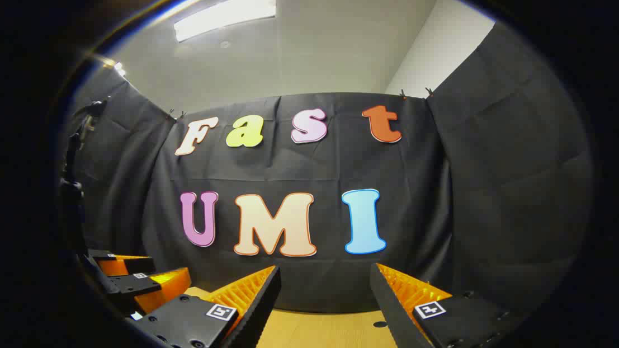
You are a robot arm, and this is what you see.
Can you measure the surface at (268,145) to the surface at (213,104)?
229 centimeters

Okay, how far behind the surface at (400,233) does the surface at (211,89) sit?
137 centimeters

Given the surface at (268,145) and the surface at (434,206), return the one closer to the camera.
the surface at (434,206)

